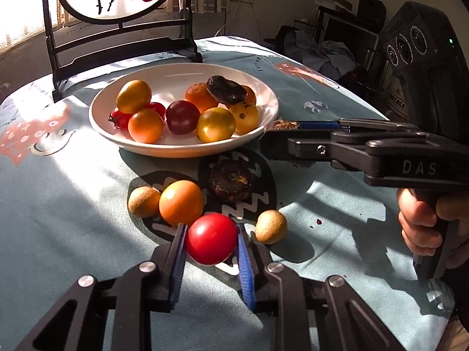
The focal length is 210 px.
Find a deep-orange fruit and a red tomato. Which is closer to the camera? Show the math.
Deep-orange fruit: pixel (181, 203), depth ≈ 14.7 cm
Red tomato: pixel (211, 241), depth ≈ 10.3 cm
Depths: 10.3 < 14.7
Closer to the camera: red tomato
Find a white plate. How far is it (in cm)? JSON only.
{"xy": [168, 81], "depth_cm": 33.2}
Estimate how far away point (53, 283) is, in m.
0.11
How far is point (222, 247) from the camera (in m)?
0.10
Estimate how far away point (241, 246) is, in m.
0.10
